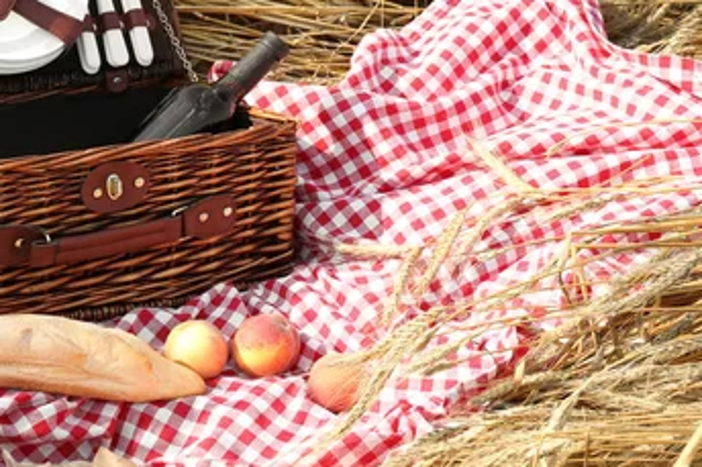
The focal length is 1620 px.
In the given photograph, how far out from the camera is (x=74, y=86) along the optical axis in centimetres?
321

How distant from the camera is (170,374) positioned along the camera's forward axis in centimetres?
258

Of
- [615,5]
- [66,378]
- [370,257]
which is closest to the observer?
[66,378]

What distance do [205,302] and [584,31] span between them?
3.46ft

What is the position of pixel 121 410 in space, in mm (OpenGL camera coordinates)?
(-365, -283, -2561)

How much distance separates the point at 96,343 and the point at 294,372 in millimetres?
391

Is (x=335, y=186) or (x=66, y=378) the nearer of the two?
(x=66, y=378)

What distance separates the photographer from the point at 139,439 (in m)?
2.52

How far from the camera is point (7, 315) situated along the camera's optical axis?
2625mm

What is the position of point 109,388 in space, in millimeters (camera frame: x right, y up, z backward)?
(-379, -243, -2525)

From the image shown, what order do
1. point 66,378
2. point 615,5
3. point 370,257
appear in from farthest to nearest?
point 615,5
point 370,257
point 66,378

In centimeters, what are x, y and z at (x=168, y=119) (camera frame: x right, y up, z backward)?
(-34, 21, -300)

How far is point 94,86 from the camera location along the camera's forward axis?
322 cm

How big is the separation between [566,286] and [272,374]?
57 cm

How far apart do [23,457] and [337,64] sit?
1.36 m

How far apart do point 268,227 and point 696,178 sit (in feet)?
2.55

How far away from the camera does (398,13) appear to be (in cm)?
373

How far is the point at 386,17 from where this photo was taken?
3.72m

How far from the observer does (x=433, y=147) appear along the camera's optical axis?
323 cm

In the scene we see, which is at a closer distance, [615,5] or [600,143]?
[600,143]

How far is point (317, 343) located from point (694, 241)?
0.74m

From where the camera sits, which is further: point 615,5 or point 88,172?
point 615,5

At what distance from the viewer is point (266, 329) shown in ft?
8.82
